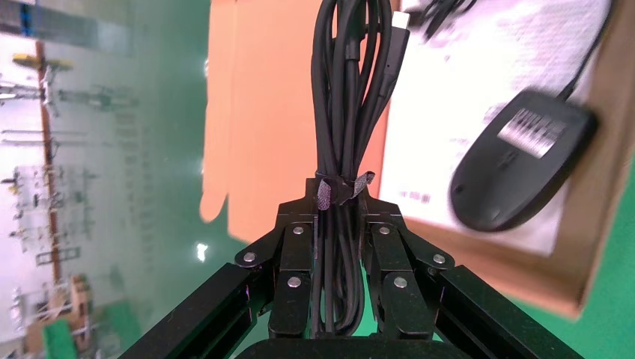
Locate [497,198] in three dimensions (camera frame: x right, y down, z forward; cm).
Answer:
(13.2, 1.1, 23.9)

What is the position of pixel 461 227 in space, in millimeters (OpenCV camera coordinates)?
(118, 36, 267)

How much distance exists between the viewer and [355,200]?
148mm

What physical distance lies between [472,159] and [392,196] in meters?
0.08

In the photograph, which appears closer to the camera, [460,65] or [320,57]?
[320,57]

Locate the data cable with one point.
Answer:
(346, 127)

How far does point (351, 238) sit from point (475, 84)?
17.7 cm

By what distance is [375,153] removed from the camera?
1.043 feet

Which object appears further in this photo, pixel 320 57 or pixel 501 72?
pixel 501 72

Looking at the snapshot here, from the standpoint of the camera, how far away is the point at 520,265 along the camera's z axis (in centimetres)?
24.0

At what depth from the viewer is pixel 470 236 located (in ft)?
0.86

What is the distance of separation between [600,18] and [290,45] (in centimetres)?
26.0

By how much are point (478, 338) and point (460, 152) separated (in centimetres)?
19.7

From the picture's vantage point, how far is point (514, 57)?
0.23 meters

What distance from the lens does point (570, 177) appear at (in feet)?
0.70

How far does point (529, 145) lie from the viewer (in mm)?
225

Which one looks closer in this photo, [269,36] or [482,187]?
[482,187]

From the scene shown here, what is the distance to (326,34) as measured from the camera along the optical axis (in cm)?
13.0
